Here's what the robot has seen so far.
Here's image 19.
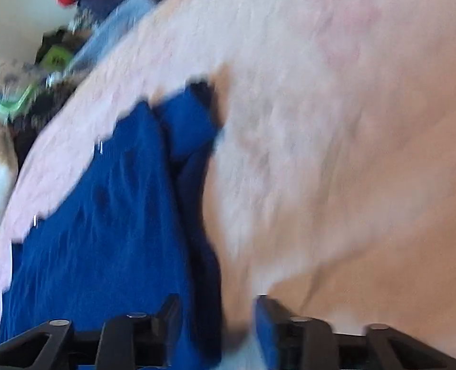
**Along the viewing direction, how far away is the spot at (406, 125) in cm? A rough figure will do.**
Seen from the camera, the spot at (406, 125) lies at a depth of 15 centimeters.

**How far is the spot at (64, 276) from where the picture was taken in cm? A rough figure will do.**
Looking through the camera, the spot at (64, 276) is about 30 centimeters away.

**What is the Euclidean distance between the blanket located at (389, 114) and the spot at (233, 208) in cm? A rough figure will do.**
The 3D distance between the blanket located at (389, 114) and the spot at (233, 208) comes to 10 centimeters.

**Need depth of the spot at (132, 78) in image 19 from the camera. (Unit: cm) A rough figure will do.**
The spot at (132, 78) in image 19 has a depth from the camera of 44 centimeters.

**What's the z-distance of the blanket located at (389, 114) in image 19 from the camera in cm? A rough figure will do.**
Seen from the camera, the blanket located at (389, 114) in image 19 lies at a depth of 16 centimeters.

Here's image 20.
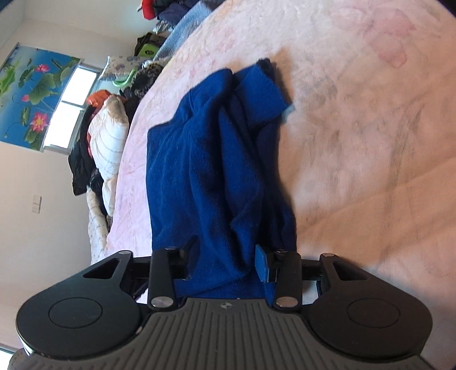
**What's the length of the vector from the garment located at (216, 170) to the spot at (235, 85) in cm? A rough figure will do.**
The actual distance between the garment located at (216, 170) and the spot at (235, 85) is close to 10 centimeters.

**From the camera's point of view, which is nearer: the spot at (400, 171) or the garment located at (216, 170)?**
For the spot at (400, 171) versus the garment located at (216, 170), closer to the camera is the spot at (400, 171).

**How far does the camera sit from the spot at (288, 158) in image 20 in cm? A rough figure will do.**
The spot at (288, 158) in image 20 sits 15 centimeters from the camera.

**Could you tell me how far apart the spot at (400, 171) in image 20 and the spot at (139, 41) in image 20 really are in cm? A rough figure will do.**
The distance from the spot at (400, 171) in image 20 to the spot at (139, 41) in image 20 is 290 centimeters.

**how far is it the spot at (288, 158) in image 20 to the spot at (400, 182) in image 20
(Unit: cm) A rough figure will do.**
As the crow flies, the spot at (288, 158) in image 20 to the spot at (400, 182) in image 20 is 9 centimeters.

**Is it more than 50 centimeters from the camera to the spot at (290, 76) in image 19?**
no

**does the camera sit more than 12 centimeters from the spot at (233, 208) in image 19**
yes

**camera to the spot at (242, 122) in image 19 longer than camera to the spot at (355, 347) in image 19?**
yes

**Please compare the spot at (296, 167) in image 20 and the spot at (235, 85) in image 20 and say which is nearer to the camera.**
Of the spot at (296, 167) in image 20 and the spot at (235, 85) in image 20, the camera is closer to the spot at (296, 167) in image 20.

